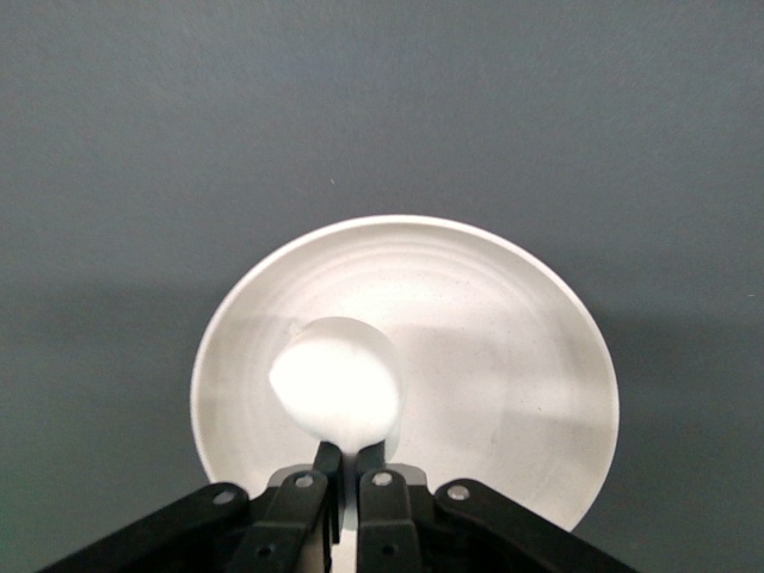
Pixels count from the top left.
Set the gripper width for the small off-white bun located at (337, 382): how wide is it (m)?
0.042 meters
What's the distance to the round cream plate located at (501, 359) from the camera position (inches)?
9.1 inches
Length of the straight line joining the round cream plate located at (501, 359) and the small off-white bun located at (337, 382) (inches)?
4.6 inches
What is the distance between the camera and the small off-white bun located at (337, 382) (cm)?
14.2 centimeters
